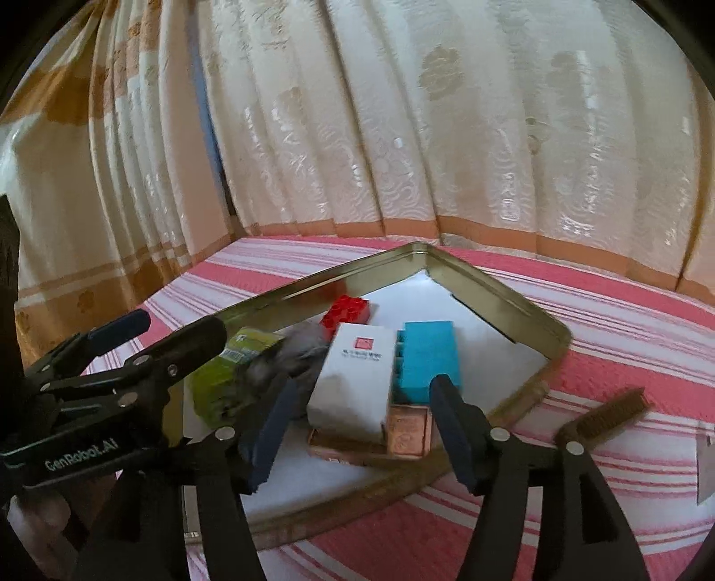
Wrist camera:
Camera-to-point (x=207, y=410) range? Roughly 0.167 m.
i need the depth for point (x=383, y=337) Close to 0.176 m.
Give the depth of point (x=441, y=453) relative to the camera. Point (x=441, y=453) sits about 0.113 m away.
